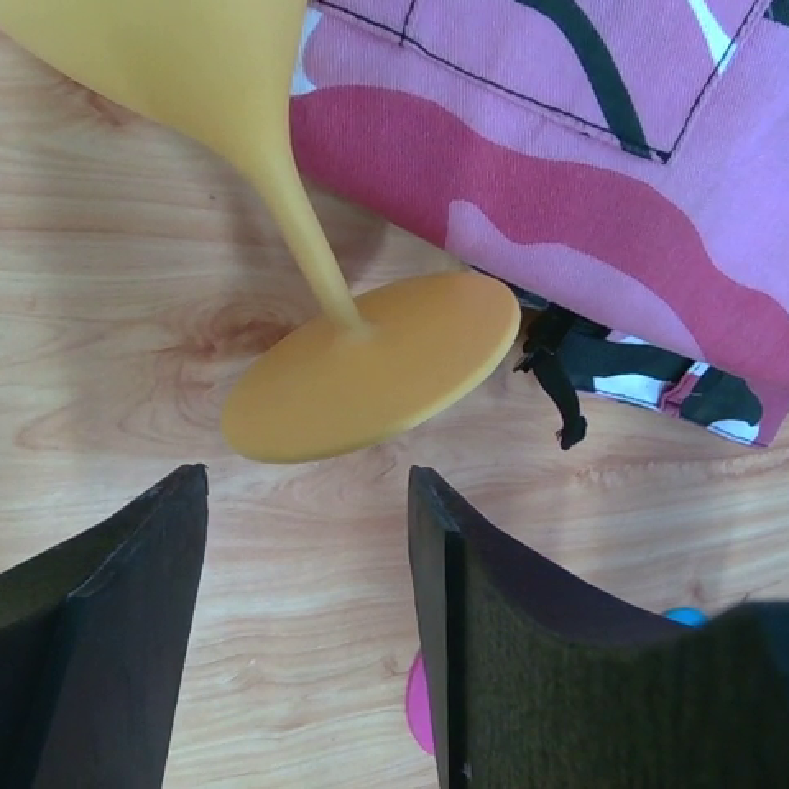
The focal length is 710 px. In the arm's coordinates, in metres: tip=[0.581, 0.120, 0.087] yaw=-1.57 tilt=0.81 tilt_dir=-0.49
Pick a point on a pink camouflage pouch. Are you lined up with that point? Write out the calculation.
Pink camouflage pouch: pixel (730, 171)
Where the gripper would land if lowered vertically: (226, 430)
Gap right in the picture ≈ 0.110 m
Gap up in the picture ≈ 0.068 m
Picture right, in the arm's axes = (cos(yaw), sin(yaw)) = (cos(-1.57), sin(-1.57)) = (0.001, -1.000)
Picture up, in the arm's axes = (-sin(yaw), cos(yaw)) = (1.000, 0.001)
Move = gap right × picture right + gap up × picture up = 0.110 × (0.001, -1.000) + 0.068 × (1.000, 0.001) = (0.068, -0.110) m
Goal = tip + move = (0.581, 0.120) + (0.068, -0.110) = (0.649, 0.010) m
Length of the move = √(0.068² + (-0.110)²) = 0.129 m
Lined up (within 0.02 m)? 0.129 ≥ 0.02, so no
